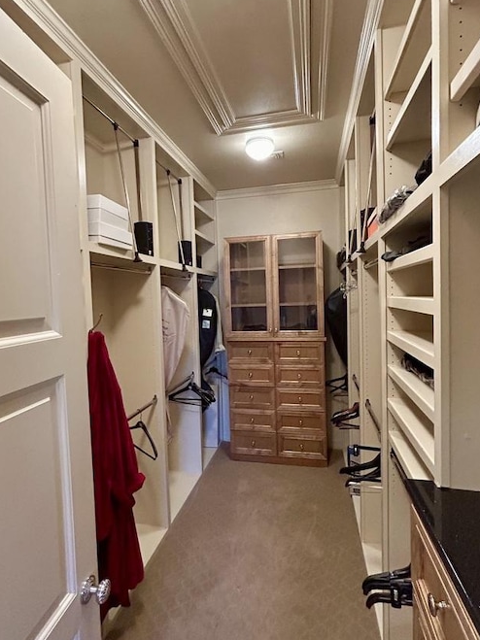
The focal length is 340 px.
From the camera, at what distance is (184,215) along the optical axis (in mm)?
2800

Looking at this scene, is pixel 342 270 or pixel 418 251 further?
pixel 342 270

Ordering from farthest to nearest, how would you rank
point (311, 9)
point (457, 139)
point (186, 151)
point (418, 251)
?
1. point (186, 151)
2. point (311, 9)
3. point (418, 251)
4. point (457, 139)

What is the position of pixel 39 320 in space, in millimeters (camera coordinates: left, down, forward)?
(435, -1, 723)

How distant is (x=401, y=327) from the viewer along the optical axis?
4.89 feet

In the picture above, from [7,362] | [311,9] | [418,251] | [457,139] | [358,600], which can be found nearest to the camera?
[7,362]

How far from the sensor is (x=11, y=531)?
0.62 meters

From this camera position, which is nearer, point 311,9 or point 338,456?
point 311,9

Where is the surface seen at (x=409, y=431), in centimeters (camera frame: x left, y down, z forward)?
(-54, 36, 111)

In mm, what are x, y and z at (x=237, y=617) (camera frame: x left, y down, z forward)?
(16, 1466, 1698)

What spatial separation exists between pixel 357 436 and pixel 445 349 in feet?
6.58

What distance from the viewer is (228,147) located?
8.29ft

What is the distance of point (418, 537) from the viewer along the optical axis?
2.82 ft

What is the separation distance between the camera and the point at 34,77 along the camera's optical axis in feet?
2.34

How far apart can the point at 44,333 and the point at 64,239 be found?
0.79 feet

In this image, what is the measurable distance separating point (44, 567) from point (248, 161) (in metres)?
2.84

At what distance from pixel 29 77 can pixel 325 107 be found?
1.81 m

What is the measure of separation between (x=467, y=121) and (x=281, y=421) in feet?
9.11

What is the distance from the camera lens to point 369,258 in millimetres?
1901

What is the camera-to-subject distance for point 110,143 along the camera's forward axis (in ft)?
7.02

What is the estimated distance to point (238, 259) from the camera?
129 inches

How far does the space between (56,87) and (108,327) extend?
1.66m
